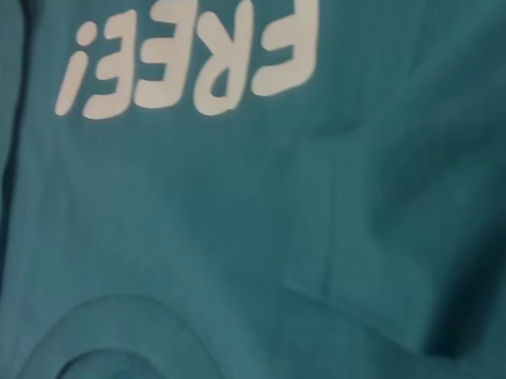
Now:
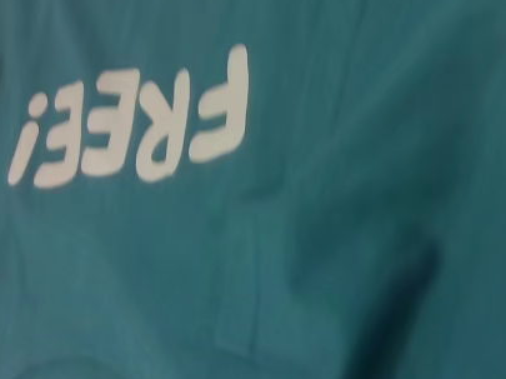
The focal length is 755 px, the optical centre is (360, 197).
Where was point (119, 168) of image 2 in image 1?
[176, 101]
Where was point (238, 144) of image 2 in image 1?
[307, 78]
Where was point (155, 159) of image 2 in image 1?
[215, 92]
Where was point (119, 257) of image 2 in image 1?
[177, 194]
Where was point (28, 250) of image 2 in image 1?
[78, 185]
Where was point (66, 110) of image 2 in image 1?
[117, 40]
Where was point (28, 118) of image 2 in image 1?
[76, 47]
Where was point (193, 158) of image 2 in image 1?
[257, 92]
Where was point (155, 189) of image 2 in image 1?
[216, 124]
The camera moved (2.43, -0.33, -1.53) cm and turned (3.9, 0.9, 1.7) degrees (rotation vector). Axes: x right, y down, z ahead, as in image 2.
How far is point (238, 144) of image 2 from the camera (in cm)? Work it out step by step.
In image 1: (307, 78)
Lens distortion: small
Without the rotation = (307, 78) rotated by (-3.9, -0.9, -1.7) degrees = (293, 132)
Parallax in x = 293 - 238 = 55 px
Pixels from centre = 293 - 360 = -67 px
Depth = (focal length * move right - pixels from centre * move ahead) / parallax = (755 * 2.43 - (-67) * (-1.53)) / 55 = (1834.65 - 102.51) / 55 = 1732.14 / 55 = 31.5 cm
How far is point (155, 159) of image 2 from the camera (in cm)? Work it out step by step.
In image 1: (215, 92)
Lens distortion: small
Without the rotation = (215, 92) rotated by (-3.9, -0.9, -1.7) degrees = (201, 148)
Parallax in x = 201 - 155 = 46 px
Pixels from centre = 201 - 360 = -159 px
Depth = (focal length * move right - pixels from centre * move ahead) / parallax = (755 * 2.43 - (-159) * (-1.53)) / 46 = (1834.65 - 243.27) / 46 = 1591.38 / 46 = 34.6 cm
